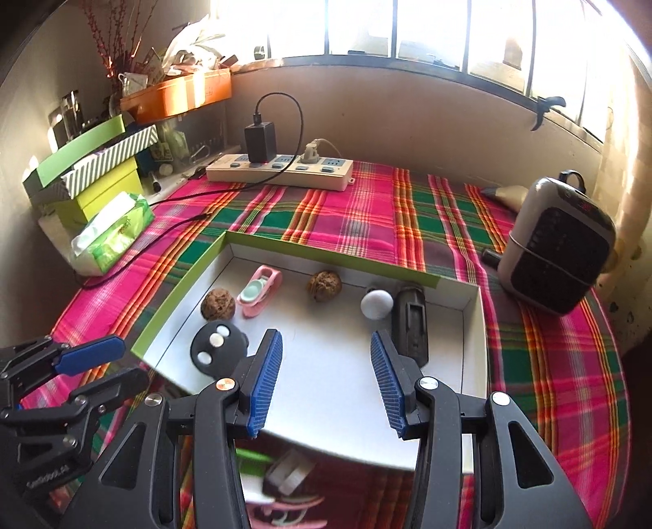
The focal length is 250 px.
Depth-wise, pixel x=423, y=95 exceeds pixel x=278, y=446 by 0.23 m.
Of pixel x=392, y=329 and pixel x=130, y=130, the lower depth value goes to pixel x=392, y=329.
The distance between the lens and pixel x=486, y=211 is 0.34 m.
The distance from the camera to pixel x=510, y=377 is 0.15 m.
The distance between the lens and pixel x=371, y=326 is 0.19 m.
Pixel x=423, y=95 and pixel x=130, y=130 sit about 0.60 m from each other.
